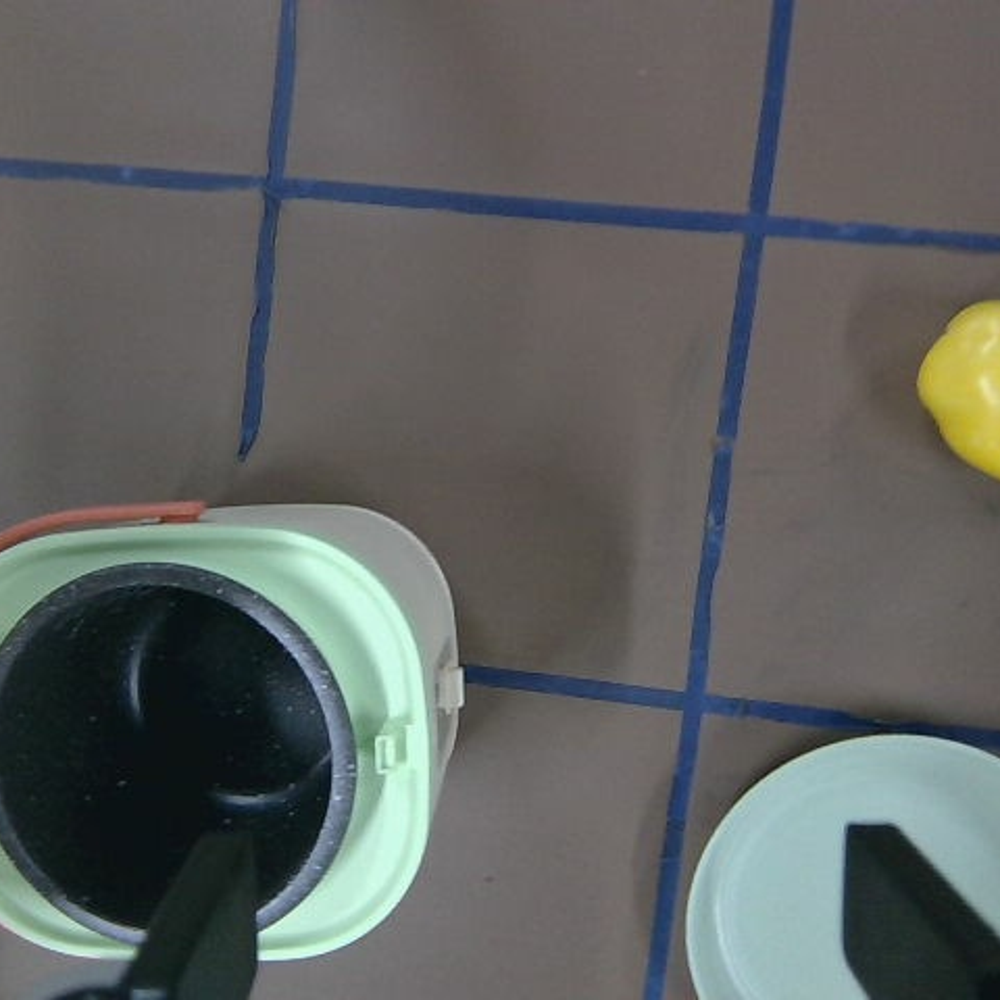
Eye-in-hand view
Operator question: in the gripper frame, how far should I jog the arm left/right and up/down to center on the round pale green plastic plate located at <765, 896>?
Right by 13.6 cm, then down by 17.4 cm.
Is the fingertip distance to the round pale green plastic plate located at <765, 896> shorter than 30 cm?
Nope.
